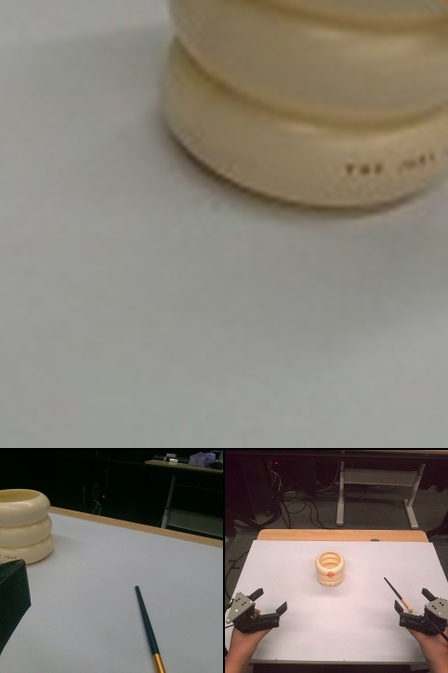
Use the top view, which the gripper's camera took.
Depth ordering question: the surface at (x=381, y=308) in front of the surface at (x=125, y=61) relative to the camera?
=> Yes
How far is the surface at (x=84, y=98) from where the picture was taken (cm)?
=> 34.6
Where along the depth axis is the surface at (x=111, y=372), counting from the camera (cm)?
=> 24.7
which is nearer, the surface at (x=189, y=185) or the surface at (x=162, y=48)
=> surface at (x=189, y=185)
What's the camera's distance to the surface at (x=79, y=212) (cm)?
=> 29.5
